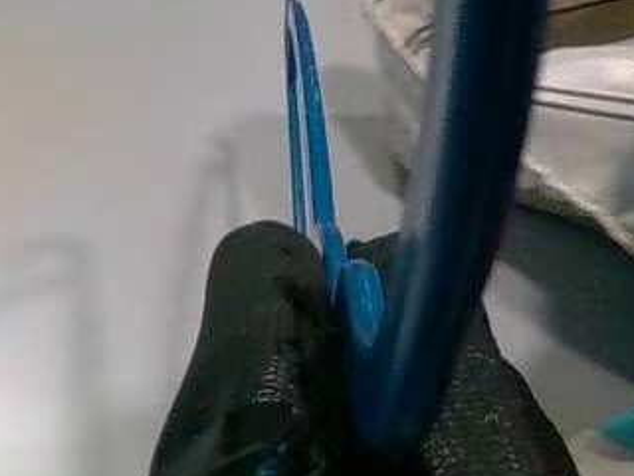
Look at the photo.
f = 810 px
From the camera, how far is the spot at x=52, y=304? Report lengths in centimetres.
around 24.4 cm
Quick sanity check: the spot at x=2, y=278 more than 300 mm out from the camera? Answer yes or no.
no
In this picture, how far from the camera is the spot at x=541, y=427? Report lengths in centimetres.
around 6.6 cm
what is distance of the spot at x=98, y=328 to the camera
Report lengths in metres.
around 0.239 m
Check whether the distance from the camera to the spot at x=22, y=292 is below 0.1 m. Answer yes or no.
no
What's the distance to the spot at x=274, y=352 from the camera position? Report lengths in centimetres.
around 6.6 cm
